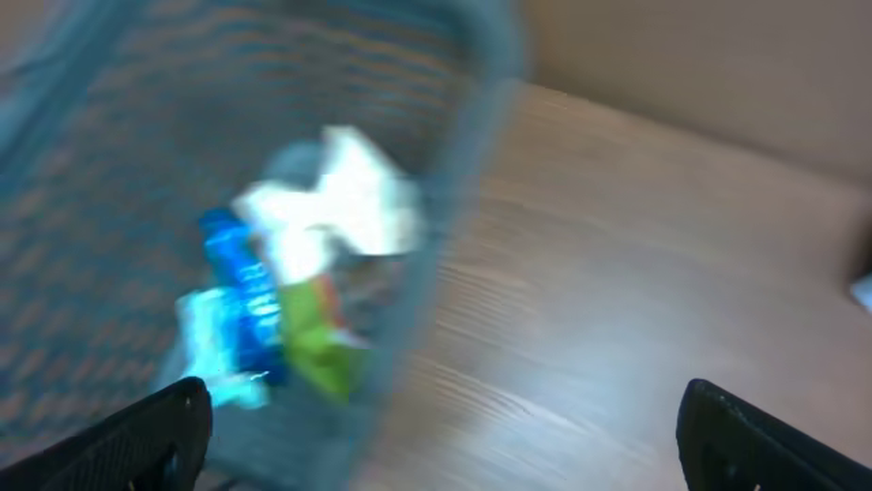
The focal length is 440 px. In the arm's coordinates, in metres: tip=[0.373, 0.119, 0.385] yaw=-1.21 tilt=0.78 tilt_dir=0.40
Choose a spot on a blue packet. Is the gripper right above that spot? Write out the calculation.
Blue packet: at (245, 295)
Spot straight below the gripper: (447, 395)
Gap right in the image ≈ -0.204 m
Gap up in the image ≈ 0.095 m
Image right, in the arm's axes = (cos(yaw), sin(yaw)) = (cos(-1.21), sin(-1.21)) = (0.353, -0.936)
Image up, in the arm's axes = (-sin(yaw), cos(yaw)) = (0.936, 0.353)
Move = gap right × image right + gap up × image up = -0.204 × (0.353, -0.936) + 0.095 × (0.936, 0.353) = (0.017, 0.224) m
New position = tip + move = (0.373, 0.119) + (0.017, 0.224) = (0.390, 0.343) m
Distance to move = √(0.017² + 0.224²) = 0.225 m
Lined up (within 0.02 m)? 0.225 ≥ 0.02, so no
